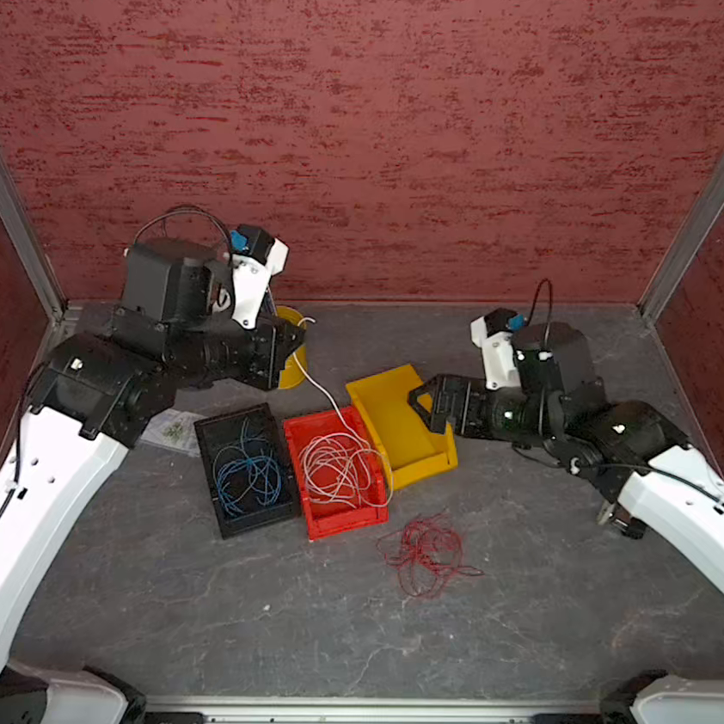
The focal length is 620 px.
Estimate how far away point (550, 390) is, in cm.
58.7
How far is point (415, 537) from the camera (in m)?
0.936
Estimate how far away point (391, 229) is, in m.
1.129
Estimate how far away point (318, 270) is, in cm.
121.0
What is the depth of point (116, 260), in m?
1.194
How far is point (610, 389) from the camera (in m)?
1.123
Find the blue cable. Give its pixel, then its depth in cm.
(256, 480), 95.0 cm
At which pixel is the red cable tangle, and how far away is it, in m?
(424, 554), 0.915 m
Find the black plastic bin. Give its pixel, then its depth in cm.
(248, 461), 97.7 cm
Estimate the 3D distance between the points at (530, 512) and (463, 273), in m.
0.486
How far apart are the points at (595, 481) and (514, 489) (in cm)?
44.3
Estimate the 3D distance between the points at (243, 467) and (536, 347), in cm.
54.9
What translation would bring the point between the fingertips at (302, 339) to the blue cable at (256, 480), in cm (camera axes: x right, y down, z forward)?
-8.0, 20.5, 27.5
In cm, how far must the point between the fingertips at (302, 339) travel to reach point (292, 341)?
1.4
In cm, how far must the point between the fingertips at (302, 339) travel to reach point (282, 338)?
10.2
